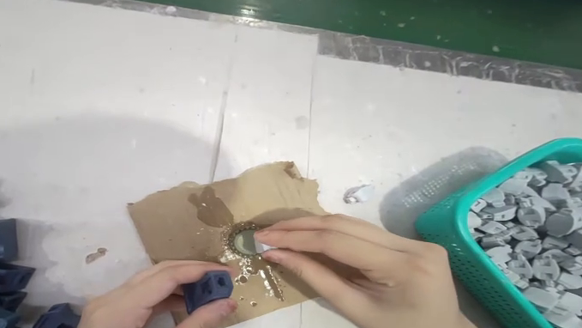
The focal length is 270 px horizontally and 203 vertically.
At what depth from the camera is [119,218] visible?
0.169 metres

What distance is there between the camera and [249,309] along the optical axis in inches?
6.99

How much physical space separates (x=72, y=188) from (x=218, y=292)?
0.145 m

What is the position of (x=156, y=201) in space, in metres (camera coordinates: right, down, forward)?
(-0.098, 0.034, 0.185)

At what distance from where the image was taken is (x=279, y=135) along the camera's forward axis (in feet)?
0.826

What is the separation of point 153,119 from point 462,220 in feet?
0.789

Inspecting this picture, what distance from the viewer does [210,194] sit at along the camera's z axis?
0.660 feet

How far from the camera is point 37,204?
0.152 meters

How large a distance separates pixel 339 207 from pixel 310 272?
0.095 meters

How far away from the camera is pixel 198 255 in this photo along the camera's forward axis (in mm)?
180

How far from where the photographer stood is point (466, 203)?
220mm

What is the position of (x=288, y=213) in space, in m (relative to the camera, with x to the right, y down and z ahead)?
(-0.001, 0.052, 0.220)

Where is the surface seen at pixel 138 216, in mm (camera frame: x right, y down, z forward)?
(-110, 49, 174)

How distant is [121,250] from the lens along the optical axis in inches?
6.33

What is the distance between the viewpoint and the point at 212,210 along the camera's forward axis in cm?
19.6

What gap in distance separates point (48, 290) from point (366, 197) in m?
0.261

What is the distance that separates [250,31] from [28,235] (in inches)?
11.44

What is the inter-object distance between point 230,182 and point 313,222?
0.078m
